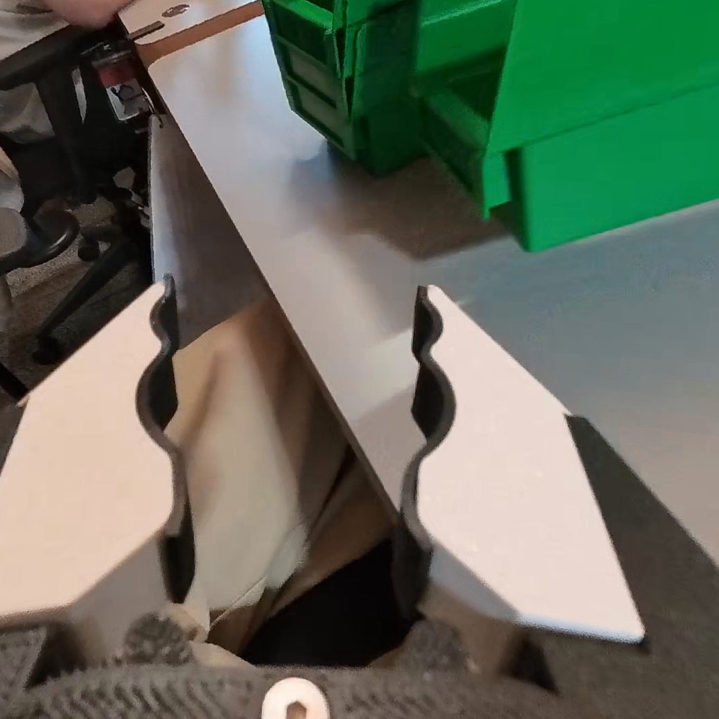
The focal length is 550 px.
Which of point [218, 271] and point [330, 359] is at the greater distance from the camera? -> Point [218, 271]
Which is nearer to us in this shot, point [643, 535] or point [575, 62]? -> Point [643, 535]
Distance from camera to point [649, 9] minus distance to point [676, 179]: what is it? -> -5.4 cm
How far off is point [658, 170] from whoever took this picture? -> 21.9 cm
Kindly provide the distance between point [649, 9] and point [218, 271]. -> 73.0 cm
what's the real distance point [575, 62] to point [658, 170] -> 6.4 cm
